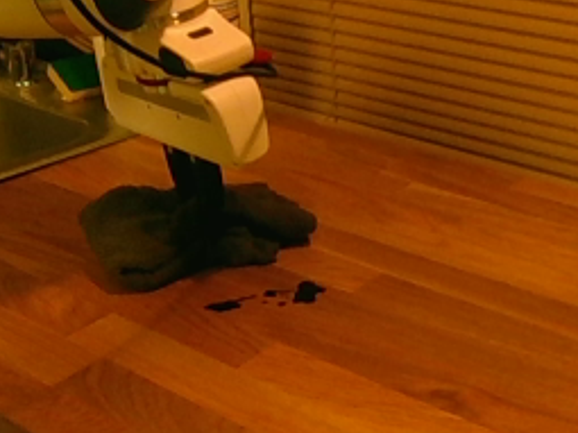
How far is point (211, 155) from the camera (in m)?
0.75
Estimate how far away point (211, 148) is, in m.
0.75
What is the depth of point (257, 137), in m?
0.73
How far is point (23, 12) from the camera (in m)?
0.62
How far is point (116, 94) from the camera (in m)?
0.82
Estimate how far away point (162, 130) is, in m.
0.80
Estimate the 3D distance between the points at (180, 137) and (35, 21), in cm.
17.3
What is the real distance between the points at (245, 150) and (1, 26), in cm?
19.7
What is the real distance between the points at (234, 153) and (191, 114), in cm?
6.3
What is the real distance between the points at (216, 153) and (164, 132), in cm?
7.8
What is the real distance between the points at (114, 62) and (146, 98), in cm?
4.5
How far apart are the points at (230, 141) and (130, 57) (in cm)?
10.7
